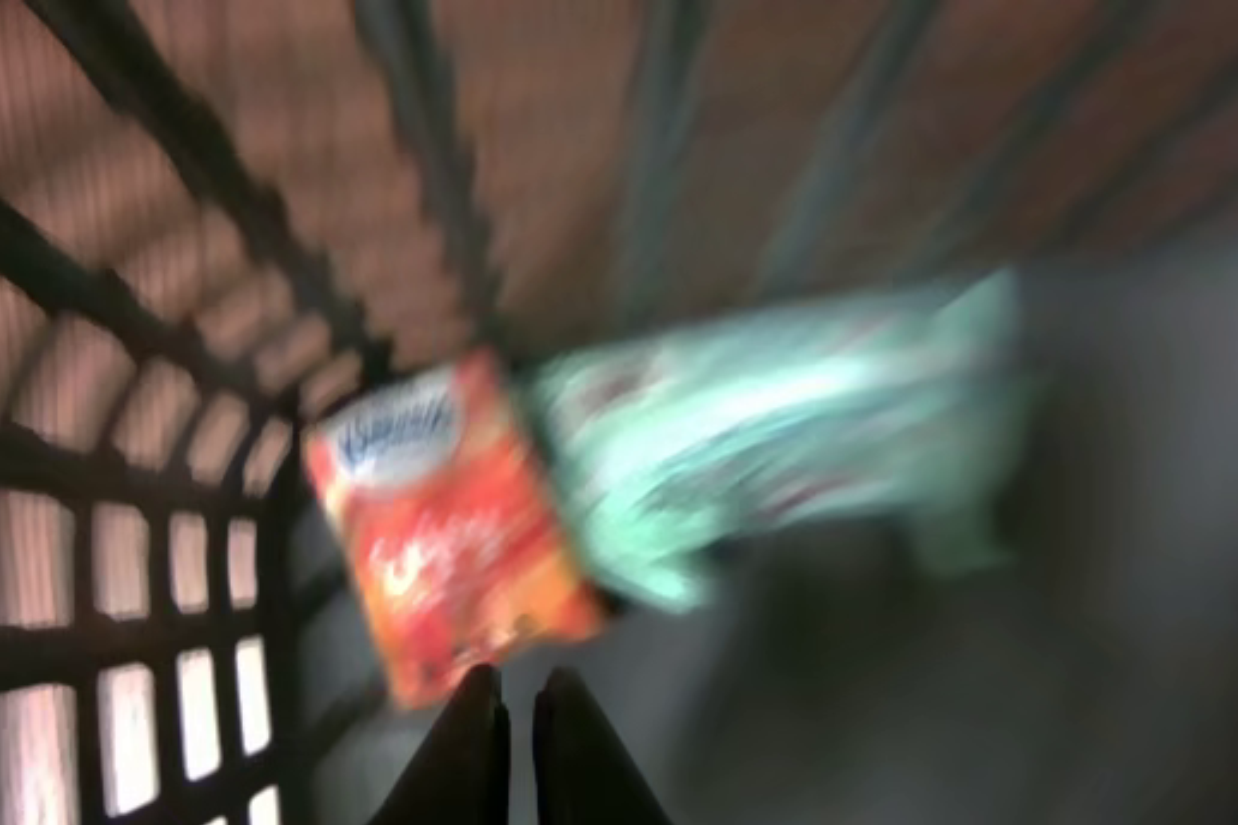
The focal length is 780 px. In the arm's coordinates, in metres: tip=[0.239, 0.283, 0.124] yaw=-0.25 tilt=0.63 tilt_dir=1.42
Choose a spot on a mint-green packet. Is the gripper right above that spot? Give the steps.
Mint-green packet: pixel (761, 420)
Spot straight below the gripper: (536, 645)
Error right in the image ~ 0.050 m
Error up in the image ~ 0.050 m
Image right, in the arm's axes = (cos(yaw), sin(yaw)) = (cos(-0.25), sin(-0.25)) = (0.969, -0.247)
Image up, in the arm's axes = (-sin(yaw), cos(yaw)) = (0.247, 0.969)
Move = error right * image right + error up * image up = 0.050 * (0.969, -0.247) + 0.050 * (0.247, 0.969) = (0.061, 0.036) m
Goal = tip + move = (0.239, 0.283) + (0.061, 0.036) = (0.300, 0.319) m
Distance to move = sqrt(0.061**2 + 0.036**2) = 0.071 m
Lined up (within 0.02 m)? 0.071 >= 0.02, so no
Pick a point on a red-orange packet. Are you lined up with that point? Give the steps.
Red-orange packet: pixel (421, 456)
Spot straight below the gripper: (536, 645)
Error right in the image ~ -0.027 m
Error up in the image ~ 0.042 m
Image right, in the arm's axes = (cos(yaw), sin(yaw)) = (cos(-0.25), sin(-0.25)) = (0.969, -0.247)
Image up, in the arm's axes = (-sin(yaw), cos(yaw)) = (0.247, 0.969)
Move = error right * image right + error up * image up = -0.027 * (0.969, -0.247) + 0.042 * (0.247, 0.969) = (-0.016, 0.047) m
Goal = tip + move = (0.239, 0.283) + (-0.016, 0.047) = (0.223, 0.330) m
Distance to move = sqrt((-0.016)**2 + 0.047**2) = 0.050 m
Lined up (within 0.02 m)? 0.050 >= 0.02, so no
